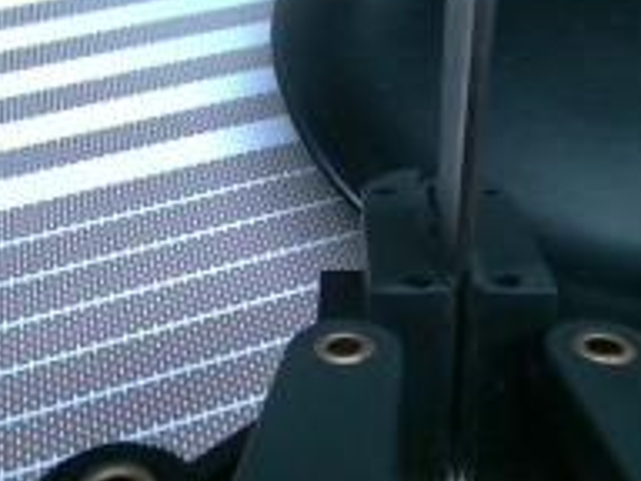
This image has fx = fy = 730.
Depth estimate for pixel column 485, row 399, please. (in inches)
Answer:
2.9 in
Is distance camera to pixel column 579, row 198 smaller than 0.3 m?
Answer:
yes
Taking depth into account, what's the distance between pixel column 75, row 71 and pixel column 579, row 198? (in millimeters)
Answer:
164 mm
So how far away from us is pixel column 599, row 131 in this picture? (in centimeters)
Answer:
21.0 cm
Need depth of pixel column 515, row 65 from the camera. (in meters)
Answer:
0.225 m
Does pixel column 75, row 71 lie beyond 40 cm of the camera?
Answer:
no
